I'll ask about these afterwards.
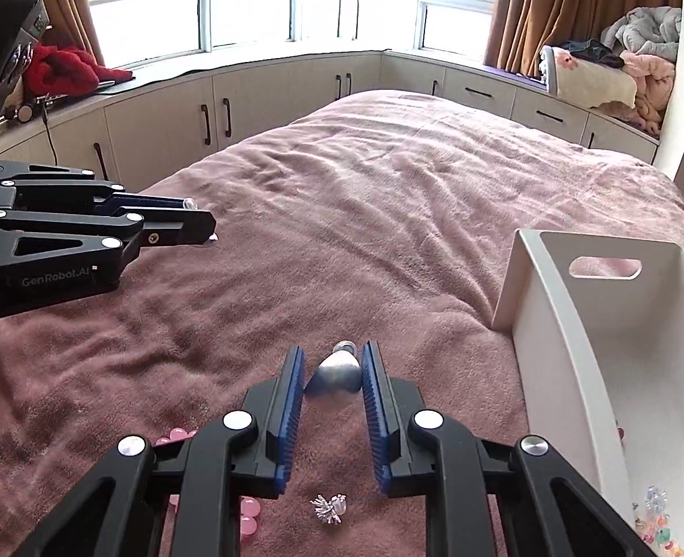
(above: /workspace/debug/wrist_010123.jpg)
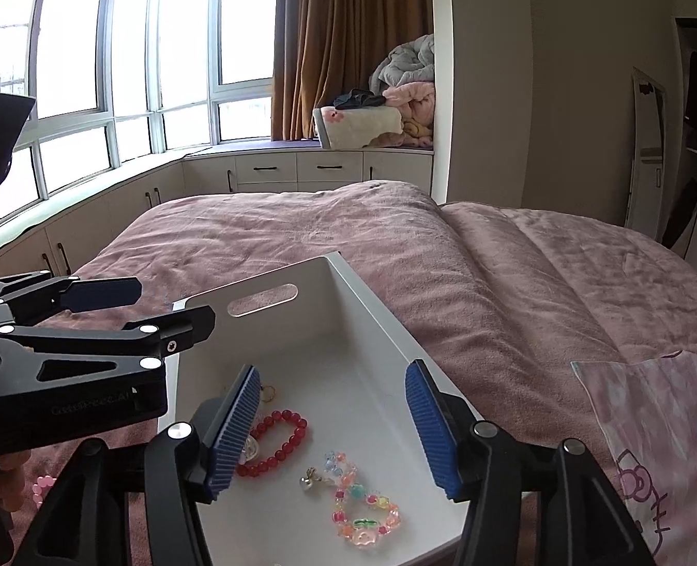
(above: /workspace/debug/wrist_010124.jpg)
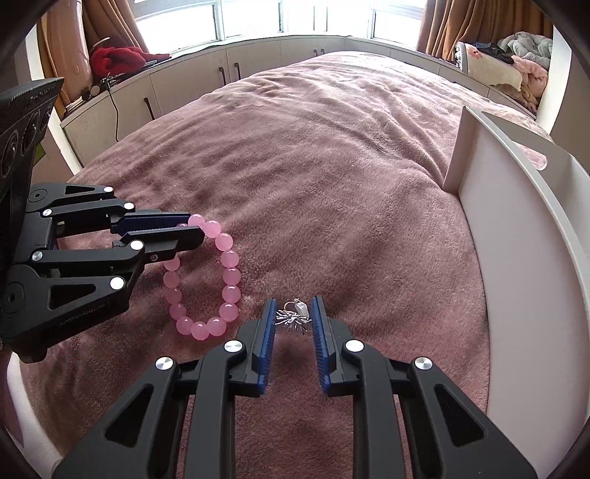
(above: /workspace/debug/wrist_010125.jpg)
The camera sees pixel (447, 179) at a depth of 19 cm.
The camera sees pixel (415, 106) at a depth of 29 cm.
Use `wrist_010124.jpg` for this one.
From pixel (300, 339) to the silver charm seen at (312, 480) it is 18 cm.
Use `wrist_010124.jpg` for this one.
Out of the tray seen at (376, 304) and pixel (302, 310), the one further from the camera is pixel (302, 310).
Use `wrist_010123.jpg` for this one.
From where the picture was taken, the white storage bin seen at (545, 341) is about 19 cm away.
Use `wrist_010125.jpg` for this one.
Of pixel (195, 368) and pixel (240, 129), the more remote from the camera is pixel (240, 129).
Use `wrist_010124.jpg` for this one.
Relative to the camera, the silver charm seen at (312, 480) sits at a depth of 22 cm.
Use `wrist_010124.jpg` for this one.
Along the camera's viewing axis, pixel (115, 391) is 7 cm out.
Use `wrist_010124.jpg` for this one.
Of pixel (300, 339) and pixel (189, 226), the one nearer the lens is pixel (300, 339).
